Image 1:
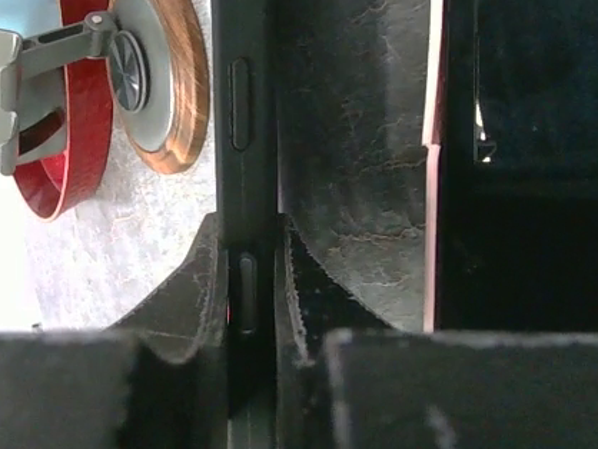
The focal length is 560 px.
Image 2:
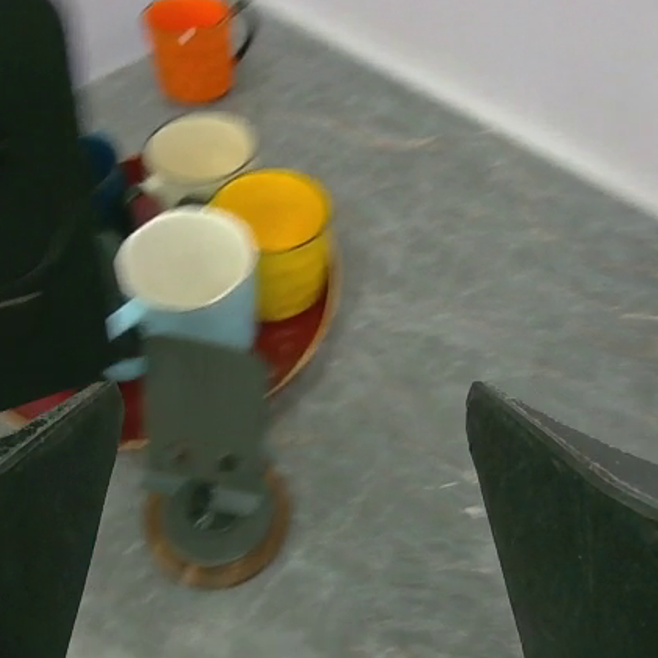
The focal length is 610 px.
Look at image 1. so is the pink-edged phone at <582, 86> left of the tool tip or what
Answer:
no
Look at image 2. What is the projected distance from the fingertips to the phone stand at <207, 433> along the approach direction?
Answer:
8.0 centimeters
